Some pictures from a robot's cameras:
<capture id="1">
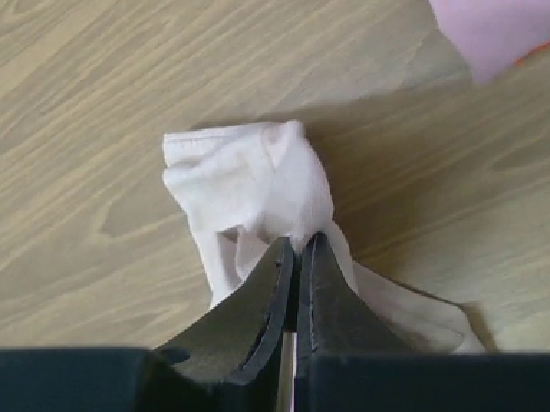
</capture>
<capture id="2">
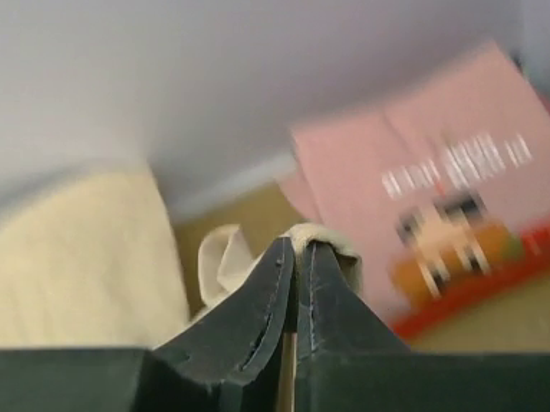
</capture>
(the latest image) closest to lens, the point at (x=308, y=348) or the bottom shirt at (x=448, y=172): The point at (x=308, y=348)
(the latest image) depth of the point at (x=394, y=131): 58.0 cm
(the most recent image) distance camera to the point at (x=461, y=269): 47.6 cm
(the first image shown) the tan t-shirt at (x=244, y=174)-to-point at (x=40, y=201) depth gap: 12.0 cm
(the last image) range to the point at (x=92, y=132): 62.1 cm
